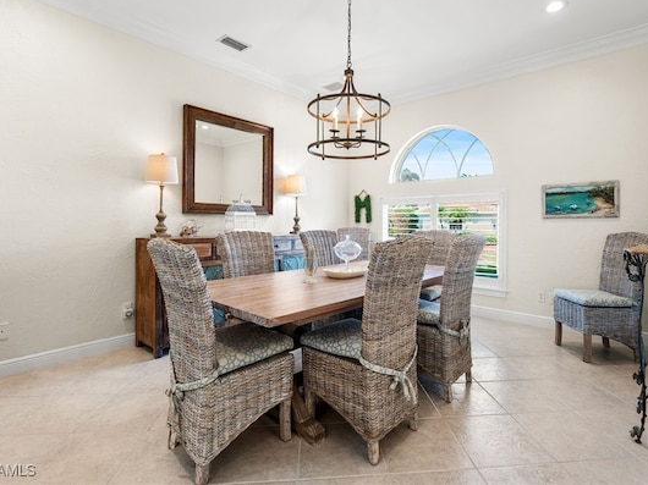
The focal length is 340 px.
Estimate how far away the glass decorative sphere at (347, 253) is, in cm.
258.8
